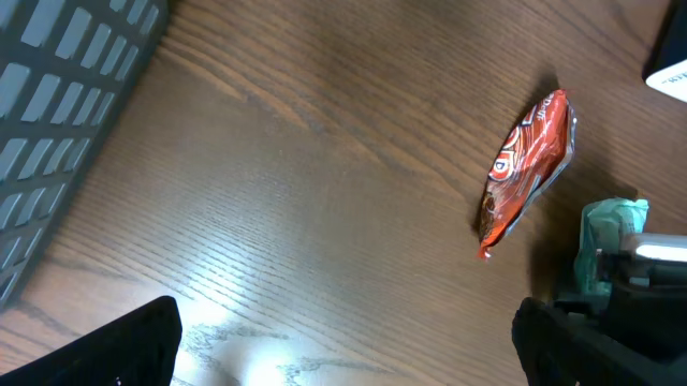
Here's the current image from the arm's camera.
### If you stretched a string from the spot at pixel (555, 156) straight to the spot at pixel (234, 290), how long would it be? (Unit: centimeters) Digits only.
31.1

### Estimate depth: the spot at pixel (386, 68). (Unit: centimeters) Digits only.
31.5

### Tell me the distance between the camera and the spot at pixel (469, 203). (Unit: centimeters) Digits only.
33.5

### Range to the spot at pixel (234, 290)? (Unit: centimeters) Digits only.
31.6

